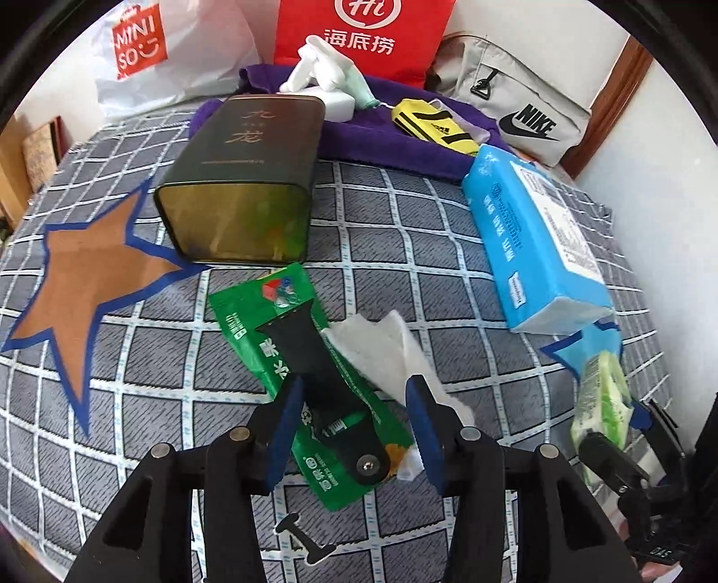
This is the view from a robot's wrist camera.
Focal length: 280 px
Input: Based on this photo, what's the distance between pixel (519, 441) and the dark green packet at (287, 359)?
Options: 0.104 meters | 0.148 meters | 0.073 meters
Output: 0.148 meters
Input: The dark green packet at (287, 359) — depth?
Options: 0.126 meters | 0.082 meters
Output: 0.126 meters
Input: Report the point-to-point distance between pixel (568, 172) and the dark tin at (242, 180).
Options: 3.324 meters | 0.814 meters | 1.645 meters | 0.403 meters
Output: 0.814 meters
Input: Depth of pixel (372, 440) minus depth of pixel (457, 480)?
Options: 0.057 meters | 0.112 meters
Output: 0.057 meters
